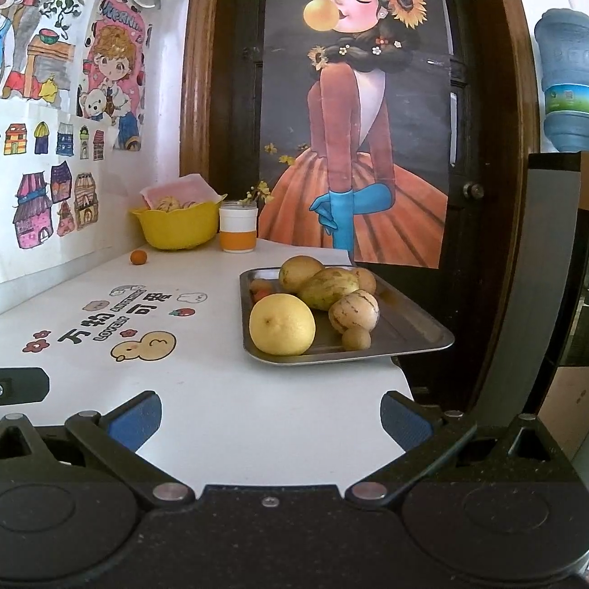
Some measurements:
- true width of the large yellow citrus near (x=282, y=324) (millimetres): 54
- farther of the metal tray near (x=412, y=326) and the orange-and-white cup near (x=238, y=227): orange-and-white cup
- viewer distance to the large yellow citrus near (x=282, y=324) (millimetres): 264
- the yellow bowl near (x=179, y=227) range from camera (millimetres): 655
